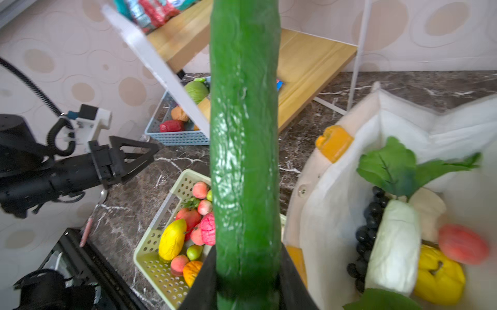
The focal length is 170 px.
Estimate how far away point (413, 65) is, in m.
0.420
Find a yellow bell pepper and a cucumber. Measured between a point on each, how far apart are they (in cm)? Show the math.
Yellow bell pepper: at (440, 282), depth ≈ 21.1 cm
Cucumber: at (246, 30), depth ≈ 5.9 cm
Offset in the image plane ≈ 30.2 cm
Depth offset = 21.1 - 5.9 = 15.2 cm
Total distance = √(offset in the image plane² + depth offset²) = √(30.2² + 15.2²) = 33.8 cm
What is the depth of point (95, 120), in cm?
31.9
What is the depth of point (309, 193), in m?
0.218
